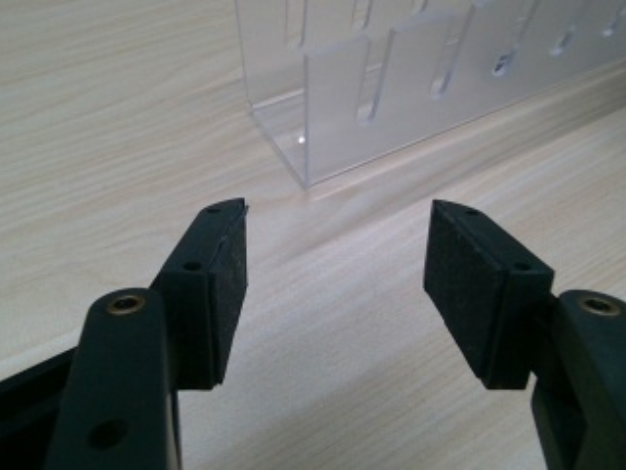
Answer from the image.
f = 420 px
(1) is the spot at (421, 394) behind the spot at (225, 265) depth-wise
Solution: Yes.
(2) is the spot at (445, 20) behind the spot at (38, 124) depth-wise
Solution: No.
(3) is the spot at (124, 55) behind the spot at (147, 239) depth-wise
Solution: Yes.
(4) Give me the range from the camera to the spot at (525, 198). Give it in inches. Just the number.
Solution: 7.8
